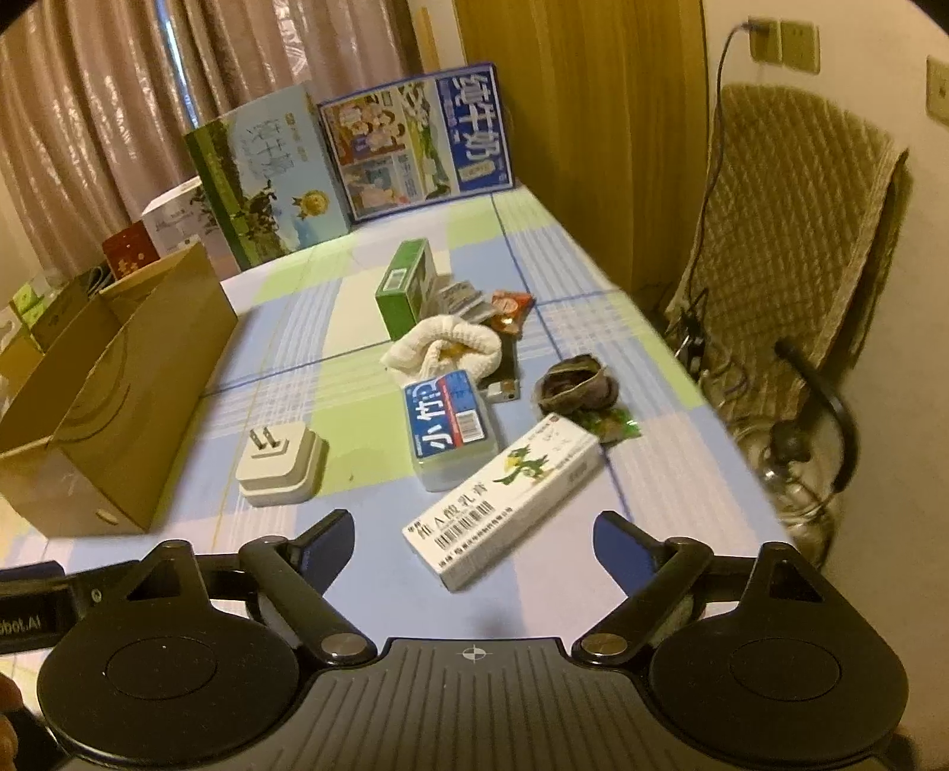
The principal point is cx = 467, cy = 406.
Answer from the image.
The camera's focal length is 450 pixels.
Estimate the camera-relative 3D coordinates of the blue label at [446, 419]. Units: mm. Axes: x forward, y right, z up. (300, -18, -6)
